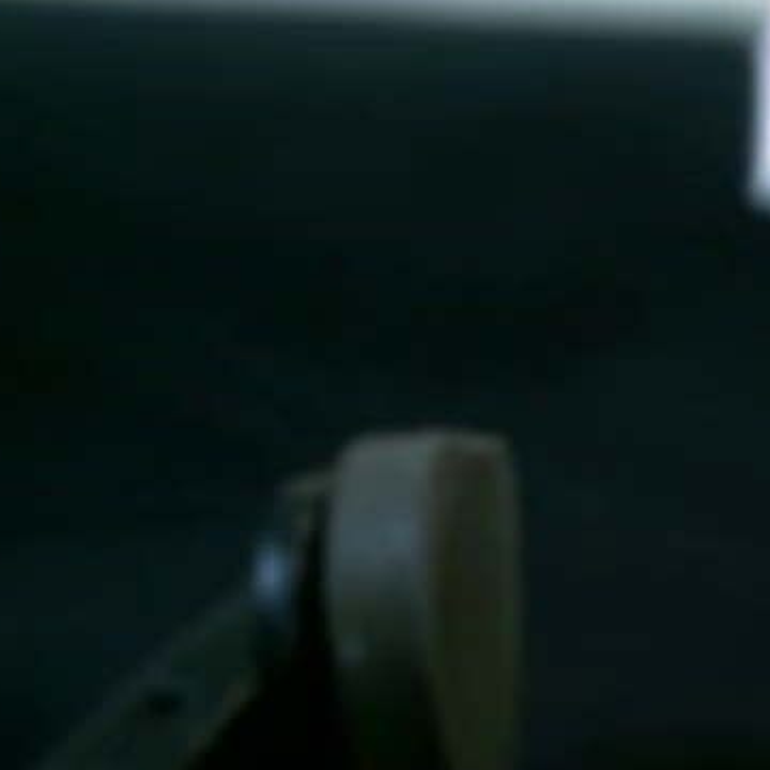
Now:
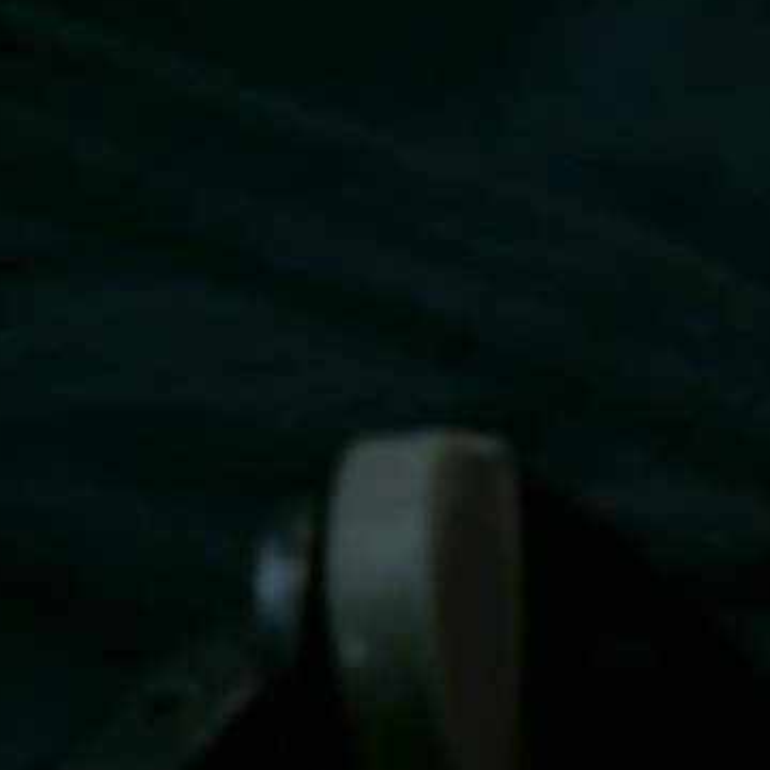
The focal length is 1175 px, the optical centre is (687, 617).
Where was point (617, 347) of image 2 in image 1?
[633, 458]
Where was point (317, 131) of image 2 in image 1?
[432, 300]
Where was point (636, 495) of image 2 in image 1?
[643, 558]
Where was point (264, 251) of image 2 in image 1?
[391, 378]
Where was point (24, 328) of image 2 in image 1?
[217, 420]
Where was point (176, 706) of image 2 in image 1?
on the gripper
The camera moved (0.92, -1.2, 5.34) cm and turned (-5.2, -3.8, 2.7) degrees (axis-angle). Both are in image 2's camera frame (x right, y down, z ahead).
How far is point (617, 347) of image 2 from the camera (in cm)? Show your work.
Match in image 1: (633, 458)
Lens distortion: small
With the camera's turn undone = (633, 458) rotated by (5.2, 3.8, -2.7) degrees = (701, 349)
Parallax in x = 701 - 617 = 84 px
Pixels from centre = 701 - 687 = 14 px
Depth = (focal length * move right - pixels from centre * move ahead) / parallax = (1175 * 0.92 - 14 * 5.34) / 84 = (1081 - 74.76) / 84 = 1006.24 / 84 = 12.0 cm
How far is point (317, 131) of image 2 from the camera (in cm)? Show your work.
Match in image 1: (432, 300)
Lens distortion: small
With the camera's turn undone = (432, 300) rotated by (5.2, 3.8, -2.7) degrees = (489, 198)
Parallax in x = 489 - 317 = 172 px
Pixels from centre = 489 - 687 = -198 px
Depth = (focal length * move right - pixels from centre * move ahead) / parallax = (1175 * 0.92 - (-198) * 5.34) / 172 = (1081 - (-1057.32)) / 172 = 2138.32 / 172 = 12.4 cm
